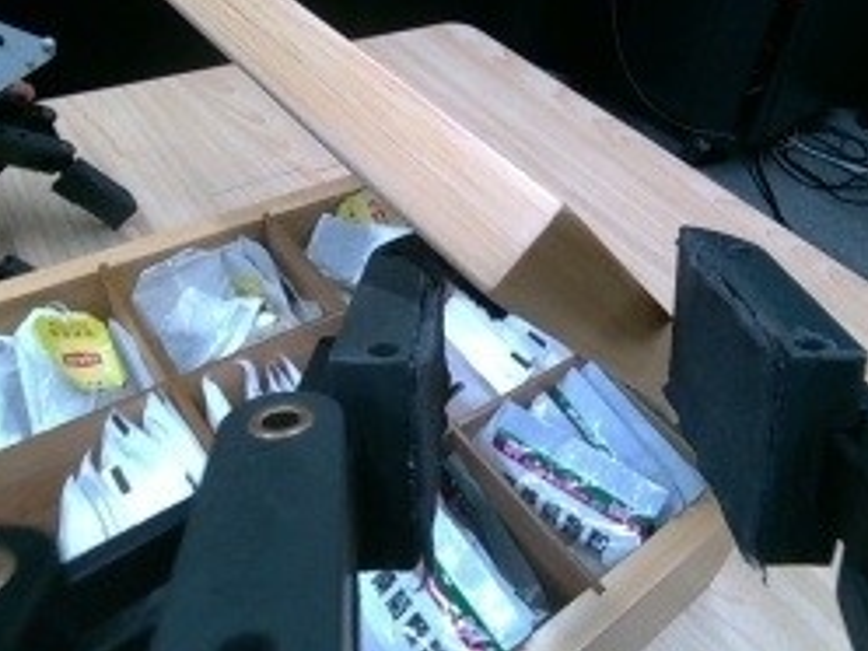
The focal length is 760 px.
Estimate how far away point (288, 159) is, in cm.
50.2
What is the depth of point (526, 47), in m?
1.74
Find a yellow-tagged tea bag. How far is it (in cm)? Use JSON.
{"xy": [71, 334], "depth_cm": 27.7}
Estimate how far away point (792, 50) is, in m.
1.63
